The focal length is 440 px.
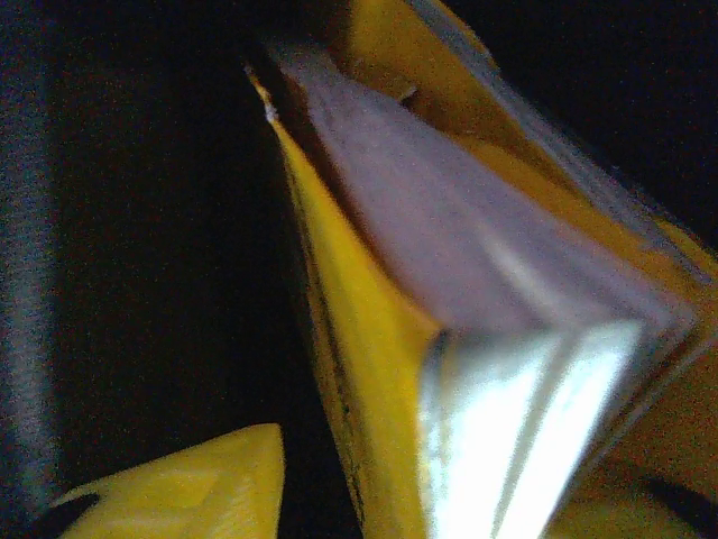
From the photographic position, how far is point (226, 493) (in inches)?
2.52

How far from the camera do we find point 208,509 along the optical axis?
6.0 centimetres

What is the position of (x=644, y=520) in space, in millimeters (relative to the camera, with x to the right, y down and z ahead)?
(37, 33, 56)

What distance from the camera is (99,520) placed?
58 mm

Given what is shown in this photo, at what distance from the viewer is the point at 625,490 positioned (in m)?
0.06

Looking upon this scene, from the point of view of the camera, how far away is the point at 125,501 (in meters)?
0.06

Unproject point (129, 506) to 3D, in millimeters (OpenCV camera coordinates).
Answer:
(-33, 34, 62)

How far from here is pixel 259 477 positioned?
77 mm

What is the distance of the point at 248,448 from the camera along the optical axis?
0.08 metres

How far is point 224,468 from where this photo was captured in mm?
71

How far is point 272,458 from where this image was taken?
0.277 feet
